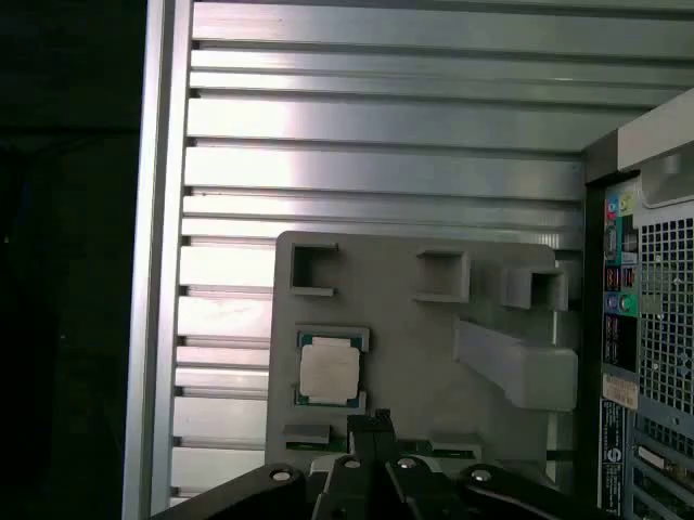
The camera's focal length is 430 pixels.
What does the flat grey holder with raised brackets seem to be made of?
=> It seems to be made of grey plastic.
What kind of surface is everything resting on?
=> Everything rests on a shiny metal surface with long parallel grooves.
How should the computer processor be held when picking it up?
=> Gently, by its edges
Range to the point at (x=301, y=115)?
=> roughly 34.5 centimeters
